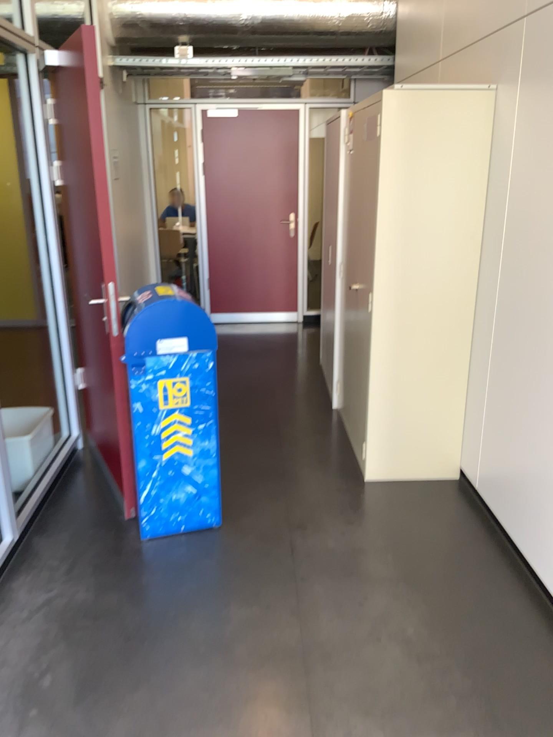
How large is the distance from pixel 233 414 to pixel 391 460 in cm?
132

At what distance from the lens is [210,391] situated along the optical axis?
8.63 feet

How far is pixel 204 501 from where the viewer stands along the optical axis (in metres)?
2.78

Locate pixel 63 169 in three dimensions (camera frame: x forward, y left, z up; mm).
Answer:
(3176, 1090, 980)

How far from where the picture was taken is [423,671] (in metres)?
2.04

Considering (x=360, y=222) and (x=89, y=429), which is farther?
(x=89, y=429)

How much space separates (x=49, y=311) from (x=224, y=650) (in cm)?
200

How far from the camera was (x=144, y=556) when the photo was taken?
2654 mm

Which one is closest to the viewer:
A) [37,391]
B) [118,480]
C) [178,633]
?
[178,633]

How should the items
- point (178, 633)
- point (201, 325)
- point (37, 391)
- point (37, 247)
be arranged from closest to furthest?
point (178, 633) < point (201, 325) < point (37, 247) < point (37, 391)

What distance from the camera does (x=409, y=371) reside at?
3072 mm

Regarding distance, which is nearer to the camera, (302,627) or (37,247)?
(302,627)

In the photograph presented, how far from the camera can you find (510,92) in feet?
8.09

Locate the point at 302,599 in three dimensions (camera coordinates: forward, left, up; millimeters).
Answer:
(2381, -105, -919)

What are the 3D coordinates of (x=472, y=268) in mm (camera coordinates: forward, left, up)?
(2926, -933, 439)

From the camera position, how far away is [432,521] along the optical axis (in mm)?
2904

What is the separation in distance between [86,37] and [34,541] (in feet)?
6.86

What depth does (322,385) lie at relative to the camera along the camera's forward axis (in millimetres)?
4695

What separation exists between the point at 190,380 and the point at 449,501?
4.79ft

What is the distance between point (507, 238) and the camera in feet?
8.50

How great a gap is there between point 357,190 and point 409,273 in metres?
0.46

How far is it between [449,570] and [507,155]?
1.72 metres

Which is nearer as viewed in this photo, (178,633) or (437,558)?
(178,633)
